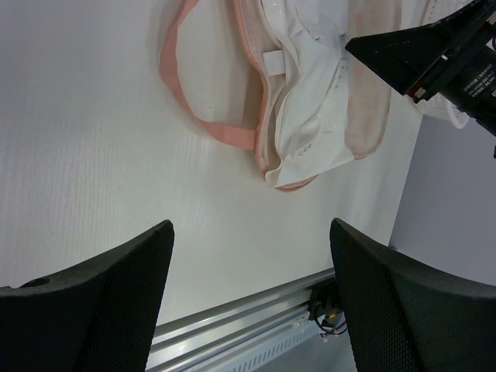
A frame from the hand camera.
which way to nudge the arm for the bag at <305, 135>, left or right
Right.
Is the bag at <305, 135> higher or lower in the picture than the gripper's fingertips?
Higher.
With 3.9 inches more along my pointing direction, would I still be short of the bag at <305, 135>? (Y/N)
Y.
